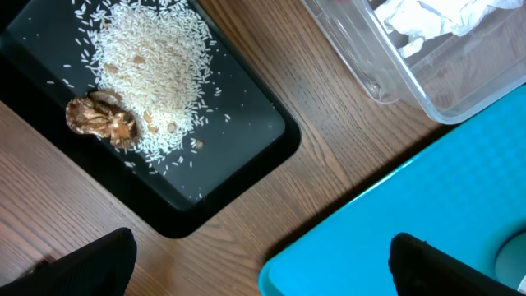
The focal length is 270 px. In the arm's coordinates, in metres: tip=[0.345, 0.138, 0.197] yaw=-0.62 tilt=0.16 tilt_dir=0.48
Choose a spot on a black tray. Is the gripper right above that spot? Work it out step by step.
Black tray: at (251, 143)
Where the gripper would land: (250, 122)
Offset right in the picture ≈ 0.000 m
Offset up in the picture ≈ -0.024 m
Picture right, in the arm's axes = (cos(yaw), sin(yaw)) = (cos(-0.62), sin(-0.62)) = (0.814, -0.581)
Picture up, in the arm's axes = (-sin(yaw), cos(yaw)) = (0.581, 0.814)
Move = offset right × picture right + offset up × picture up = 0.000 × (0.814, -0.581) + (-0.024) × (0.581, 0.814) = (-0.014, -0.020) m
New position = tip + move = (0.345, 0.138) + (-0.014, -0.020) = (0.331, 0.118) m
Distance to move = √((-0.014)² + (-0.020)²) = 0.024 m
Lined up (within 0.02 m)? 0.024 ≥ 0.02, so no
